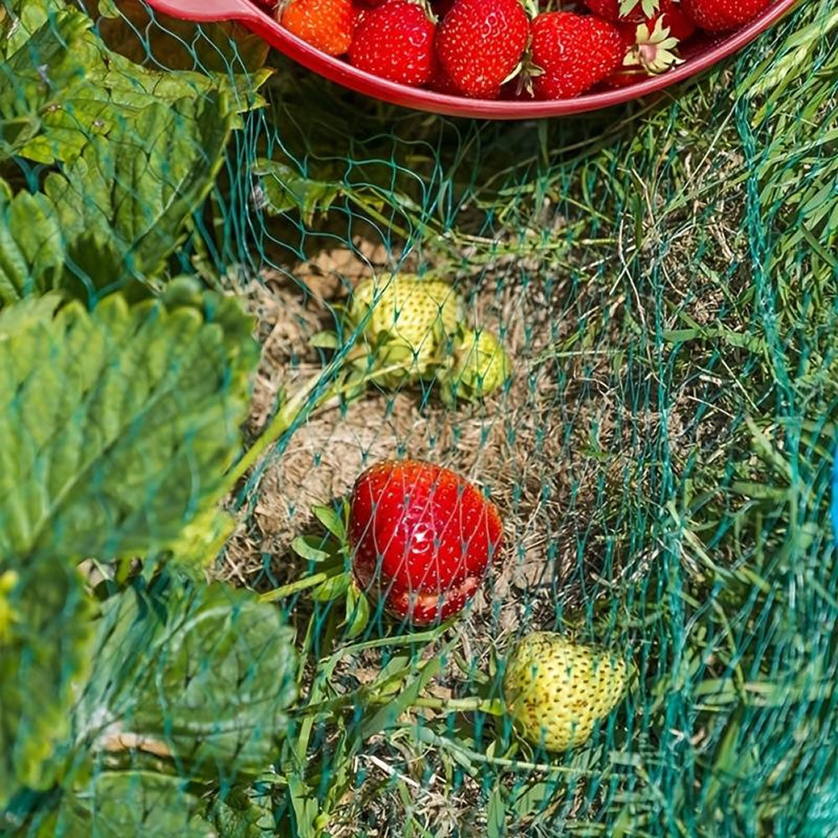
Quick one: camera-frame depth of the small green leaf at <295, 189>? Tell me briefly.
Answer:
Roughly 487 millimetres.
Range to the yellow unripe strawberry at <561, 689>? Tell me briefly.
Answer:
Maybe 433 millimetres.
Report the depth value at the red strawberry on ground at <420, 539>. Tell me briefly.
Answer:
Close to 444 millimetres.
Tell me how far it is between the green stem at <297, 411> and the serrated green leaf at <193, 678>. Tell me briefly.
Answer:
Estimated: 91 millimetres.
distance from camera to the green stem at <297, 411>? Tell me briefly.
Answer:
Around 473 millimetres.
